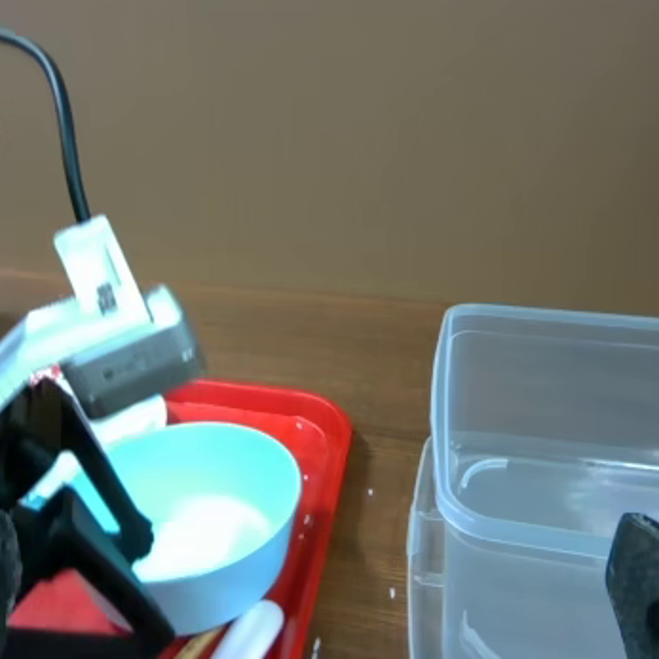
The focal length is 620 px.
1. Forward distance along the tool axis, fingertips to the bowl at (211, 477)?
~213 millimeters
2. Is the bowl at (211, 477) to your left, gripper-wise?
Yes
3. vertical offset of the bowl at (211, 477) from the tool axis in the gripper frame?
Down by 162 millimeters
